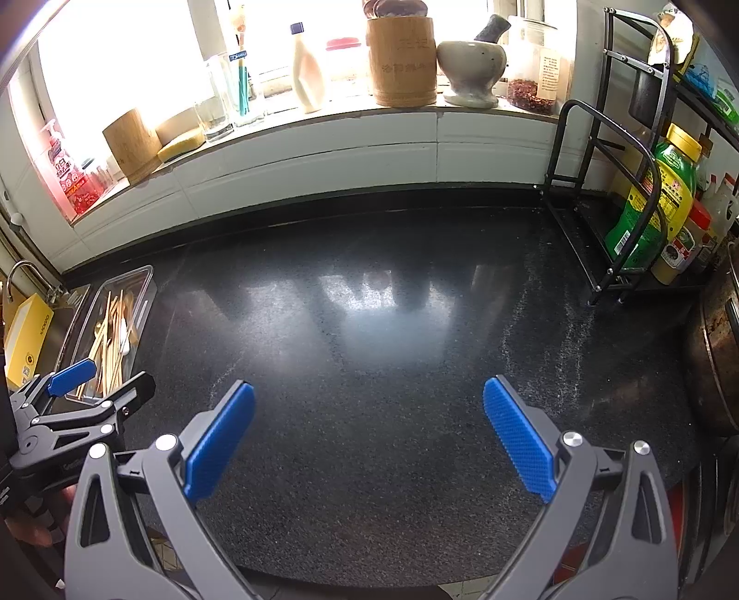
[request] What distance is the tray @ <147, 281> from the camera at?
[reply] ~37.5 centimeters.
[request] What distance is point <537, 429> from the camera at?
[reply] ~6.7 centimeters.
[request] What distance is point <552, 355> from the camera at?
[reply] ~28.2 centimeters.
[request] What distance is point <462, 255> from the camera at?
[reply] ~38.4 centimeters.
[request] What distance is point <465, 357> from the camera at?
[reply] ~29.7 centimeters.
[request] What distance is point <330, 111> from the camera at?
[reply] ~34.2 centimeters.
